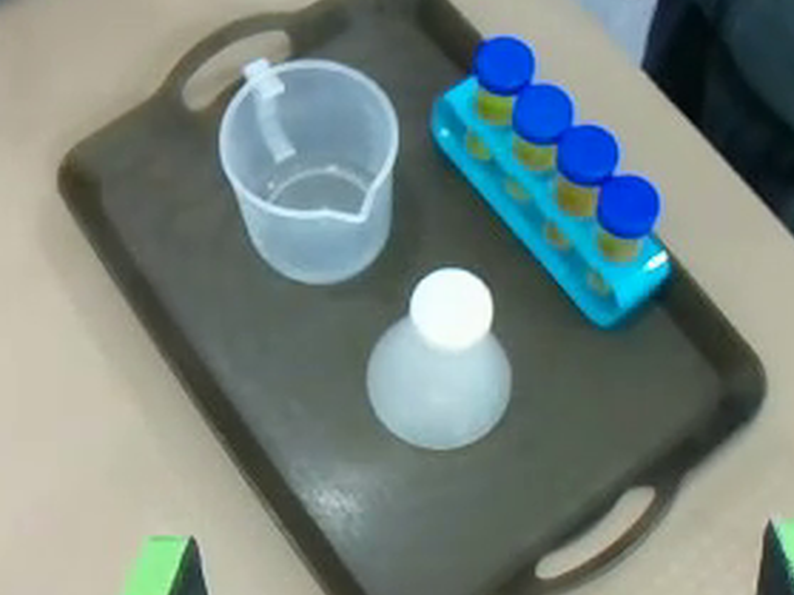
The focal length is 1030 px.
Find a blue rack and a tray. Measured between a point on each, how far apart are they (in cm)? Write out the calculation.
Blue rack: pixel (610, 288), depth: about 59.5 cm
Tray: pixel (425, 545), depth: about 57.6 cm
Offset across the image: about 18.1 cm
Depth offset = 59.5 - 57.6 = 1.9 cm
Total distance = sqrt(offset across the image^2 + depth offset^2) = sqrt(18.1^2 + 1.9^2) = 18.2 cm
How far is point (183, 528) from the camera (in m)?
0.573
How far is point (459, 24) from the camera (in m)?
0.679
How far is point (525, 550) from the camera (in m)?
0.579
